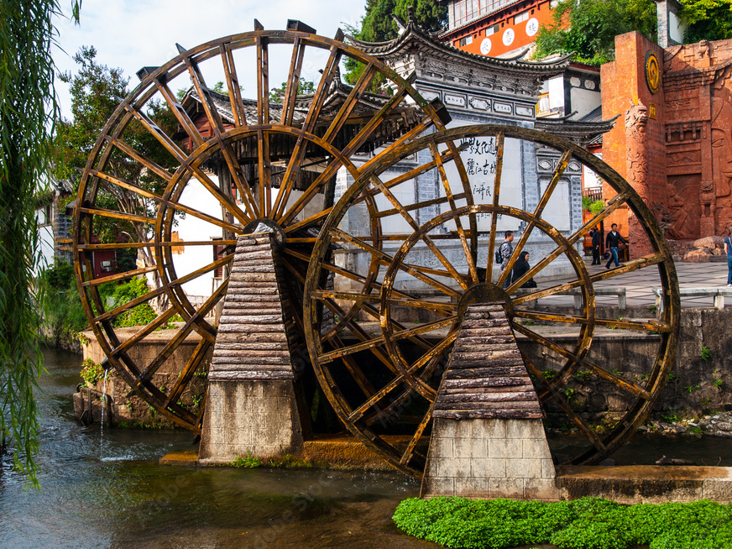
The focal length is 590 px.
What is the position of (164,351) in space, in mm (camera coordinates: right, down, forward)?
(-2612, 996, 7619)

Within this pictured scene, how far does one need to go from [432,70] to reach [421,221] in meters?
3.72

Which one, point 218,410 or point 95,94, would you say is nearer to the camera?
point 218,410

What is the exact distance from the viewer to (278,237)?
7.34 m

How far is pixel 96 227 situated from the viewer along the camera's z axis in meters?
14.6

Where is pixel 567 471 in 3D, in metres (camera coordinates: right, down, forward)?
(1.90, 1.86, 5.60)

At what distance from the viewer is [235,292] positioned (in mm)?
7054

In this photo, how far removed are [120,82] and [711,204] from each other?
19474mm

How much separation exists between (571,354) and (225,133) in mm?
4820

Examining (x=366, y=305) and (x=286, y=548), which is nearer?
(x=286, y=548)

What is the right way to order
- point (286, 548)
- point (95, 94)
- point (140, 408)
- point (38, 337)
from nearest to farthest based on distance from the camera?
point (38, 337) < point (286, 548) < point (140, 408) < point (95, 94)

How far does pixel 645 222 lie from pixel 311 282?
3450 mm

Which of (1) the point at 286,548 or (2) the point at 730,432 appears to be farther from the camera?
(2) the point at 730,432

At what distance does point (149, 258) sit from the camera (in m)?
16.5

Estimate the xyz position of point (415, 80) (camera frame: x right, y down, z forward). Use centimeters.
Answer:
(119, -464, 1398)

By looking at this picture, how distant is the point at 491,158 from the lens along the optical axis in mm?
15351

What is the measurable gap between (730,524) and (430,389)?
2719 millimetres

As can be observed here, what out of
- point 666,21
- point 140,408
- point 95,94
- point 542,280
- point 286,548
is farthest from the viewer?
point 666,21

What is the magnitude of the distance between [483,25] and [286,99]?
2750 centimetres

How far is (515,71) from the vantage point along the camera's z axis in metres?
15.8

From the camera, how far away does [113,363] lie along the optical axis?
7579 millimetres

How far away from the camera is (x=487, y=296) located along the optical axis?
6.01 metres

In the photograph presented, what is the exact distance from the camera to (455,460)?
548 cm
